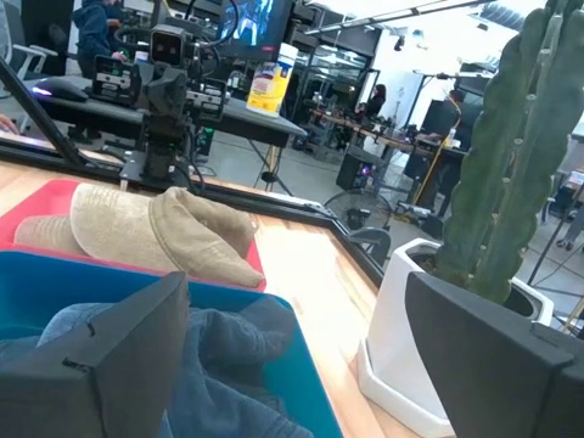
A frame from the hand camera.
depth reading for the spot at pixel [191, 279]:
372 mm
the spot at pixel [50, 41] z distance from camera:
3176 mm
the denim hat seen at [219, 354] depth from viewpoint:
292 mm
